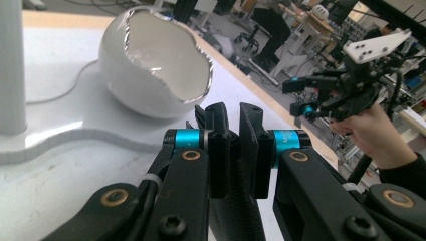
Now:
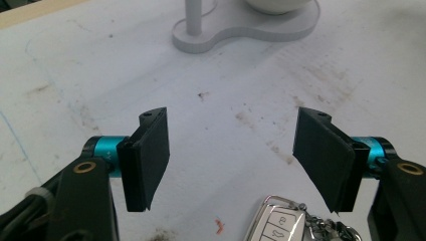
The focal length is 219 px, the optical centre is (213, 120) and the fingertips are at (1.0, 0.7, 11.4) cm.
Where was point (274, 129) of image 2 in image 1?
out of view
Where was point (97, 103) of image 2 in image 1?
out of view
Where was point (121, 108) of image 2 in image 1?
out of view
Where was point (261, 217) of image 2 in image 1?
out of view
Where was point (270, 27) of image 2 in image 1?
[140, 134]
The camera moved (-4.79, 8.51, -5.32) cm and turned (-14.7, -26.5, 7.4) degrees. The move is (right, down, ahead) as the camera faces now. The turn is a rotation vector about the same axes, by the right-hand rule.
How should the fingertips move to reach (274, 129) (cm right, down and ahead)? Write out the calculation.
In image 1: out of view, so can't triangulate
Estimated depth ~ 23.5 cm
Right of the camera = (x - centre x) * depth / focal length = (274 - 213) * 23.5 / 219 = 6.5 cm
Down from the camera = (y - centre y) * depth / focal length = (129 - 120) * 23.5 / 219 = 1.0 cm
From the fingertips = (right, down, depth) - fingertips = (6.5, 1.0, 23.5) - (1.0, 0.7, 11.4) = (5.5, 0.3, 12.1) cm
Is that point where the fingertips would close? no
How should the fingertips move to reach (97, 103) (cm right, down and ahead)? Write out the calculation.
In image 1: out of view, so can't triangulate
Estimated depth ~ 23.4 cm
Right of the camera = (x - centre x) * depth / focal length = (97 - 213) * 23.4 / 219 = -12.4 cm
Down from the camera = (y - centre y) * depth / focal length = (103 - 120) * 23.4 / 219 = -1.8 cm
From the fingertips = (right, down, depth) - fingertips = (-12.4, -1.8, 23.4) - (1.0, 0.7, 11.4) = (-13.4, -2.5, 12.0) cm
Is that point where the fingertips would close? no
